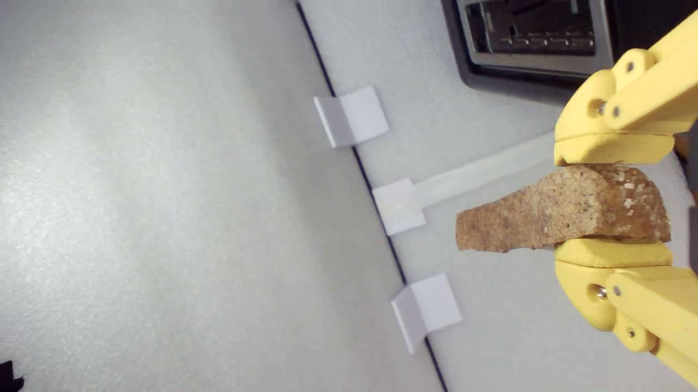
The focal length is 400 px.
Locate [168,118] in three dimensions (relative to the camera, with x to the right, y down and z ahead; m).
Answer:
(-0.176, -0.089, 0.426)

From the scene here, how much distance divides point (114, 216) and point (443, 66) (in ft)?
1.476

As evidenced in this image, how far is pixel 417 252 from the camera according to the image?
595 mm

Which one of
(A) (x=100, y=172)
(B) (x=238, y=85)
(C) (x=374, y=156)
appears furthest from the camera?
(C) (x=374, y=156)

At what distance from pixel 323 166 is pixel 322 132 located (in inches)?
1.90

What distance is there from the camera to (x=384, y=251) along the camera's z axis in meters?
0.580

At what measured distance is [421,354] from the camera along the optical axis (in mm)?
578

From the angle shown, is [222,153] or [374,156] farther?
[374,156]

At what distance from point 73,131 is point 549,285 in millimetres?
608

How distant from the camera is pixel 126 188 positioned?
391 millimetres

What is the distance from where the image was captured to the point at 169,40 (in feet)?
1.463

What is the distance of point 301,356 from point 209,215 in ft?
0.583

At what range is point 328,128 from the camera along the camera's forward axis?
548mm

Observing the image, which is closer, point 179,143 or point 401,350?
point 179,143

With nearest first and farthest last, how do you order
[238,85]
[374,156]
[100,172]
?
[100,172] < [238,85] < [374,156]

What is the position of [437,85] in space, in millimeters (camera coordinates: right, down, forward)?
(138, -167, 573)

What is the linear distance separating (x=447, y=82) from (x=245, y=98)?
0.281 m

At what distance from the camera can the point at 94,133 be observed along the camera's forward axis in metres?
0.392

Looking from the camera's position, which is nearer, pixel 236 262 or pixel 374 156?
pixel 236 262

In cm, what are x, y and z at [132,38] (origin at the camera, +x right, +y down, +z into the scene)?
(-21.4, -17.2, 42.8)

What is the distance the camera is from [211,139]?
44.3 centimetres

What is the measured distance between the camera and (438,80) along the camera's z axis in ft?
1.879

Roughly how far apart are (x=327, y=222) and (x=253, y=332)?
162mm
